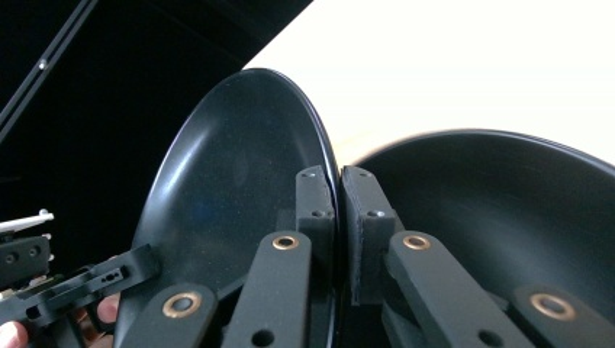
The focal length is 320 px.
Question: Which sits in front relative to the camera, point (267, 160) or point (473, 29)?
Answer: Point (267, 160)

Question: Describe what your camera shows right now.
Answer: My gripper's dark jaws are closed around the rim of a dark, round, shallow dish, with another dark, rounded dish or bowl on the right and part of another gripper-like device at the left edge.

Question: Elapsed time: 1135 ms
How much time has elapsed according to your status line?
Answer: The elapsed time is 1135 ms.

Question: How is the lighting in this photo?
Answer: Bright background, dark foreground

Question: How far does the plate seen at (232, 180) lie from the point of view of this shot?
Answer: 183 millimetres

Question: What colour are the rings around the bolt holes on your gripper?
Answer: The rings are a brassy gold colour.

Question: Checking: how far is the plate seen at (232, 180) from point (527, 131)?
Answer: 161 millimetres

